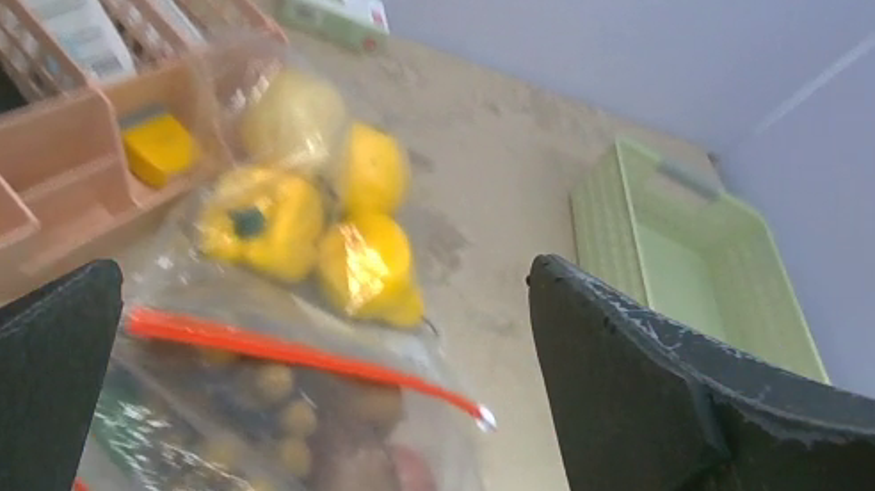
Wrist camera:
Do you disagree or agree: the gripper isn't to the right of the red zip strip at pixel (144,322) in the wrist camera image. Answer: disagree
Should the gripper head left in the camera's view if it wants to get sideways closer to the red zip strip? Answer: yes
